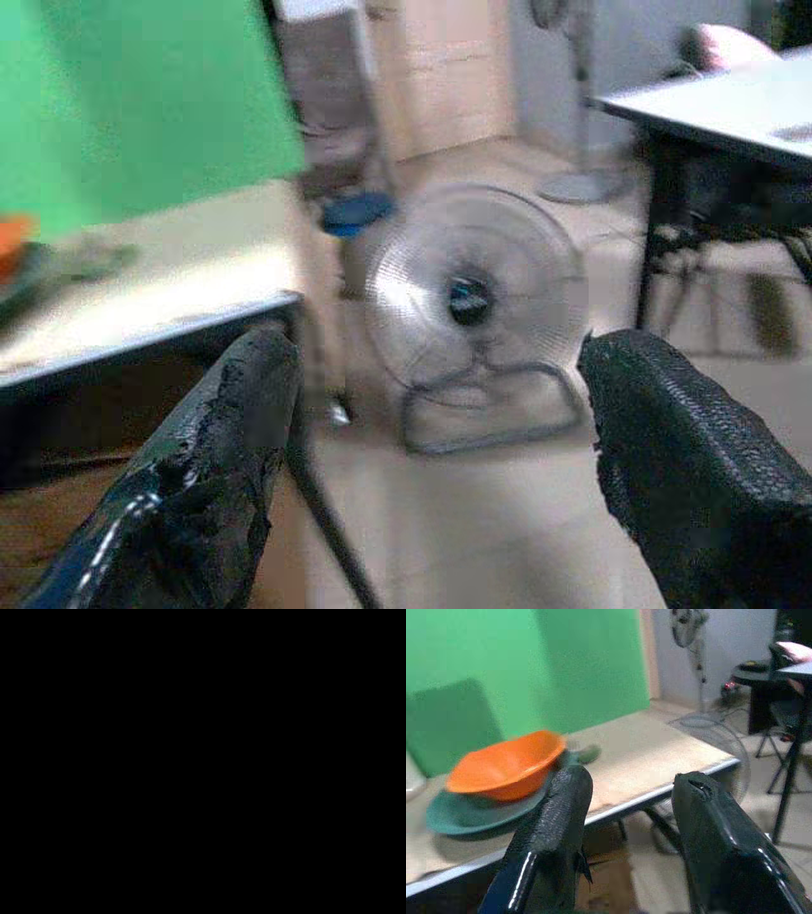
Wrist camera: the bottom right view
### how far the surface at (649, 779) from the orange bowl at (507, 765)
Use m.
About 0.268 metres.

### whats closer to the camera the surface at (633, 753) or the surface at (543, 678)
The surface at (633, 753).

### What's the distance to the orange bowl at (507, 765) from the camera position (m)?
About 0.481 metres.

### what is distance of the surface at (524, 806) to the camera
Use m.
About 0.362 metres.

